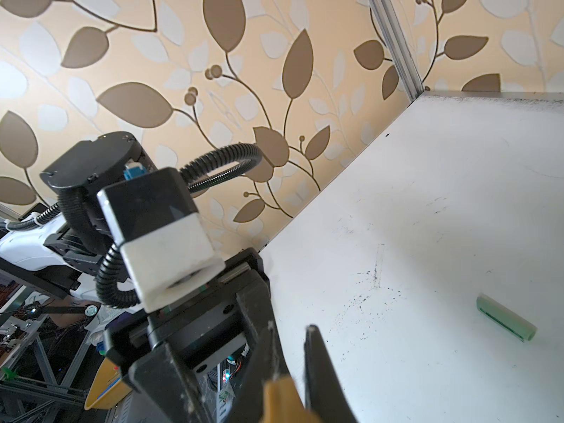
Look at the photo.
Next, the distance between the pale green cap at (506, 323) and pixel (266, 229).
623 millimetres
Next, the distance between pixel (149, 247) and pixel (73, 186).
99 millimetres
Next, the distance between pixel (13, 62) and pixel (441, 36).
927 millimetres
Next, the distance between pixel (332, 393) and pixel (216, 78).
660 millimetres
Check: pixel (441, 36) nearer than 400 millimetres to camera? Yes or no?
No
